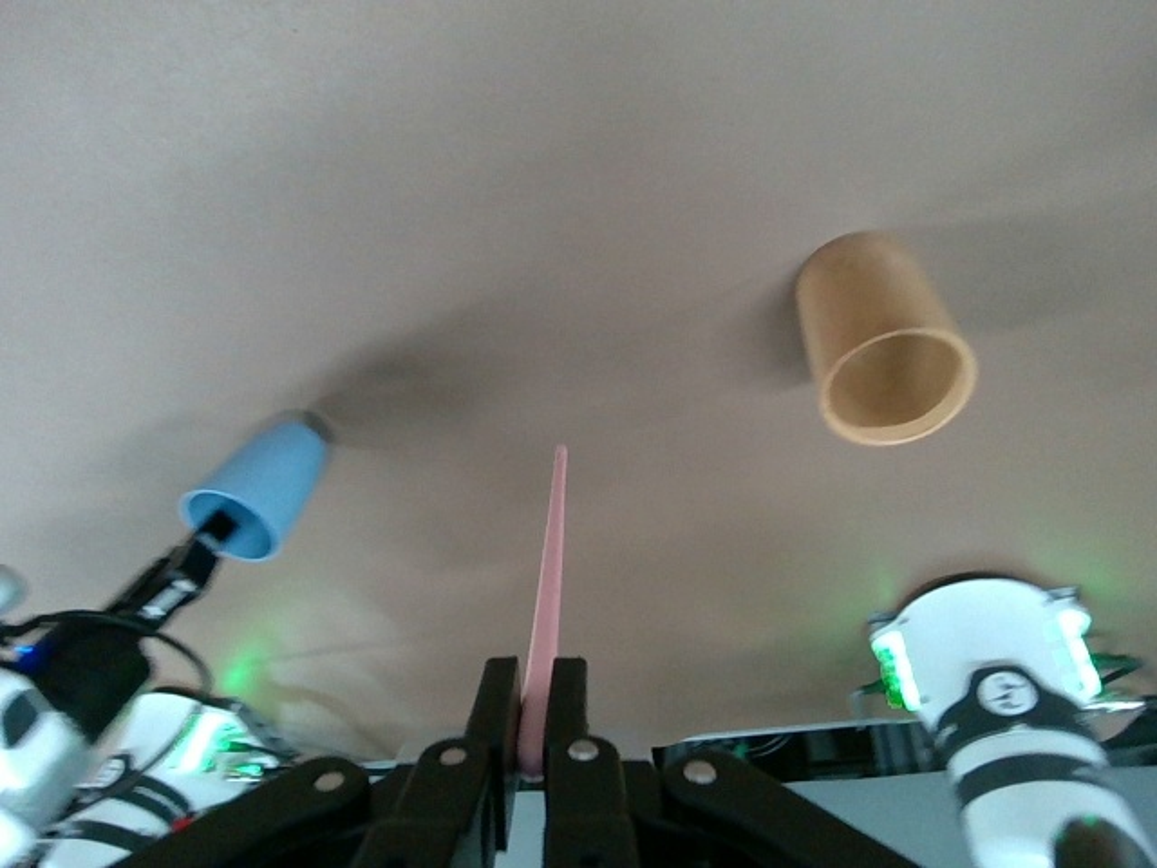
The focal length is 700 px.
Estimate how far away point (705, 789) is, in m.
0.105
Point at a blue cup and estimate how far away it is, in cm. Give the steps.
Pixel: (263, 487)
Opposite edges: (235, 452), (294, 526)
Apparent size = √((294 - 235)² + (526 - 452)²) = 95 px
Real size ≈ 7.6 cm
Distance = focal length × real size / apparent size = 700 × 7.6 / 95 = 56.0 cm
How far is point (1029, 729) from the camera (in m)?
0.545
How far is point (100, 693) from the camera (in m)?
0.424
